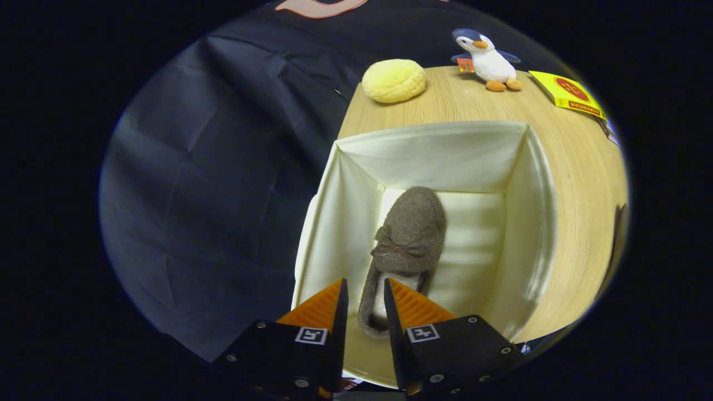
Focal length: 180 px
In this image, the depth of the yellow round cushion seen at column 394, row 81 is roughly 30.6 centimeters.
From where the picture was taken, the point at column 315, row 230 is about 19.0 centimeters away.
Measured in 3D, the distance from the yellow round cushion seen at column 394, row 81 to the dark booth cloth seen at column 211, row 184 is 65.0 centimeters.
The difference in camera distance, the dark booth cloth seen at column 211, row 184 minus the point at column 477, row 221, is 23.4 centimeters.
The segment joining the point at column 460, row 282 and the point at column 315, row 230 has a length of 22.2 centimeters.
